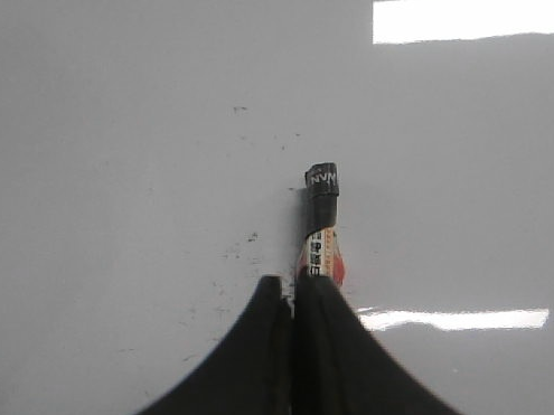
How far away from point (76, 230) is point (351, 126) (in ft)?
0.641

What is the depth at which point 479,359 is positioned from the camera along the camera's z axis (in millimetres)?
328

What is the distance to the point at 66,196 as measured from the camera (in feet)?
1.227

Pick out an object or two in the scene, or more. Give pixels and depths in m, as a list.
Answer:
- marker [322, 227]: 0.323 m
- board [109, 114]: 0.387 m

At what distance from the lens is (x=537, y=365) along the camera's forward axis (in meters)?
0.325

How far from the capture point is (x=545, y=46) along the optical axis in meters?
0.376

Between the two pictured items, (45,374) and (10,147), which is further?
(10,147)

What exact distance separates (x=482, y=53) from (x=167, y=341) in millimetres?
287

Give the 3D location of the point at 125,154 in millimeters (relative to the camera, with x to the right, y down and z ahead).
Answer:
(-103, -36, 379)

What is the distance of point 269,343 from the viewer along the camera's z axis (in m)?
0.088

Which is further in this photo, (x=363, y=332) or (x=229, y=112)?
(x=229, y=112)

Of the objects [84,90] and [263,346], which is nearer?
[263,346]

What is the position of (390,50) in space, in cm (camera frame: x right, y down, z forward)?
(8.0, -11.1, 38.4)

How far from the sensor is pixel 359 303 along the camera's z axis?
1.121ft

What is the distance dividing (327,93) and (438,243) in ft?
0.416

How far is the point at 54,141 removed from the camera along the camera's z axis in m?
0.384

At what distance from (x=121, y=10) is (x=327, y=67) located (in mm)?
158

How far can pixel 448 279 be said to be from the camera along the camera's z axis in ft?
1.121
